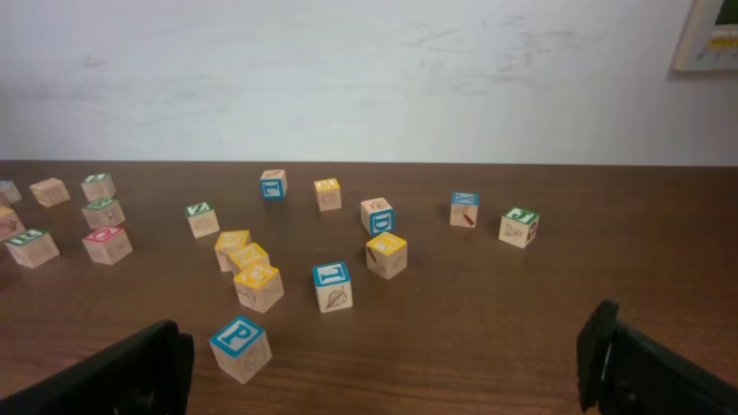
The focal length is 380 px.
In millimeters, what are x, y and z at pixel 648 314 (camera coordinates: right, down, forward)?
(241, 92, 315)

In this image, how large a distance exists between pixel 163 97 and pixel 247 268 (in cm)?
43.4

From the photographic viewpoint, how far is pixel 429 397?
0.854 feet

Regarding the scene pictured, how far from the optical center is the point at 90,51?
0.601 metres

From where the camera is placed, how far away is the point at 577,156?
1.907 ft

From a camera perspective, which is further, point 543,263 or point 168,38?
point 168,38

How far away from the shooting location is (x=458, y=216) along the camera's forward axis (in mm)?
442

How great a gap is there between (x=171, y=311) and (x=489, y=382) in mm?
282

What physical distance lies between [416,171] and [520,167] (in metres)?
0.162

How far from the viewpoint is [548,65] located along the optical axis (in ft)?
1.708

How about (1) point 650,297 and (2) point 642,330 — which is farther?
(1) point 650,297

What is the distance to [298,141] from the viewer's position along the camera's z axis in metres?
0.632

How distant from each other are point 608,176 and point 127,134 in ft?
2.626

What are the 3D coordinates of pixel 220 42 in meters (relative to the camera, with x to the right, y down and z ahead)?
(-0.220, -0.250, 0.566)

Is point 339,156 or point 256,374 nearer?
point 256,374

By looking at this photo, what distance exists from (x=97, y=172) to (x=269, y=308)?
1.701ft

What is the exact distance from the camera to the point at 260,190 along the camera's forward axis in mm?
557

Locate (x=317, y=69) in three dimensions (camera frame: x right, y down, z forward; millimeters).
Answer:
(-73, -207, 567)

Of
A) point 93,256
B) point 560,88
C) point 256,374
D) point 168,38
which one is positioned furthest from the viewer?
point 168,38

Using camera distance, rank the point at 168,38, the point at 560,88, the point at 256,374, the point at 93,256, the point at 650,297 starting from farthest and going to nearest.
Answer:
1. the point at 168,38
2. the point at 560,88
3. the point at 93,256
4. the point at 650,297
5. the point at 256,374

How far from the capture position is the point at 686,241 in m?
0.401

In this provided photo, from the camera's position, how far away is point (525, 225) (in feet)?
1.278

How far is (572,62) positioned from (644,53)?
89 millimetres
